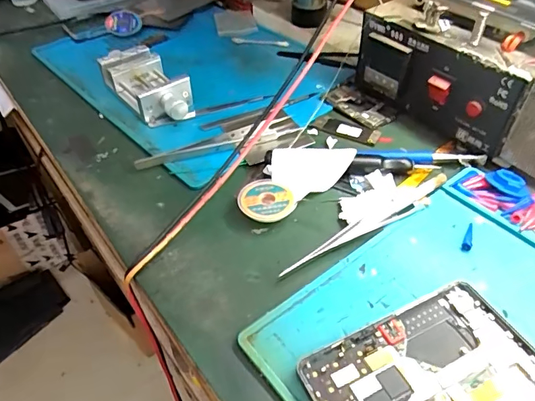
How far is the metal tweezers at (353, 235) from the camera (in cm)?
33.0
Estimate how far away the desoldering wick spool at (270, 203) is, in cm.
35.5
